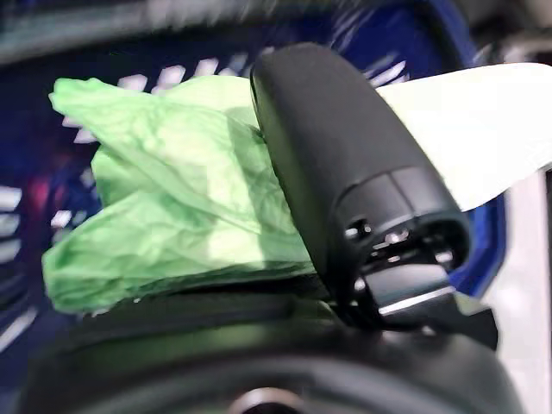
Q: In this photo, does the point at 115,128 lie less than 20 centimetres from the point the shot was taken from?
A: yes
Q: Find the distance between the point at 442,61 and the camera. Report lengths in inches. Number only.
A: 10.7
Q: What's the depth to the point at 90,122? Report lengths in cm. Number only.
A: 8.7
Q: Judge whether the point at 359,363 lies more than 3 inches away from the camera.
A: no
